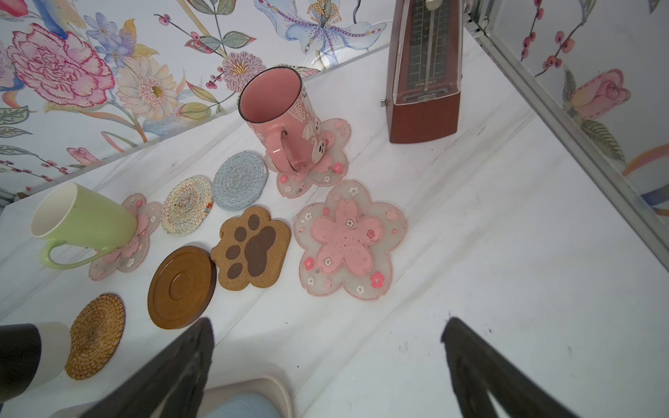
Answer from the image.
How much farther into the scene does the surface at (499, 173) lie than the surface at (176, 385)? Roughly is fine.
Looks like 22 centimeters.
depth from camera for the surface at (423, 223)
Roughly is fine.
About 29 centimeters.
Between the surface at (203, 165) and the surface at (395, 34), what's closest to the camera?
The surface at (395, 34), it seems.
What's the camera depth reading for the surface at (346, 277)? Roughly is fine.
About 29 centimeters.
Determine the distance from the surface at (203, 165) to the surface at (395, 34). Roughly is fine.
Somewhere around 38 centimeters.
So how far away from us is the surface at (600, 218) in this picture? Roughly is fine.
Its depth is about 25 centimeters.
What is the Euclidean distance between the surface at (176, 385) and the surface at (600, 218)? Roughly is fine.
I'd say 38 centimeters.
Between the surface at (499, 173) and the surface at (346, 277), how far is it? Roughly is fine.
Roughly 23 centimeters.
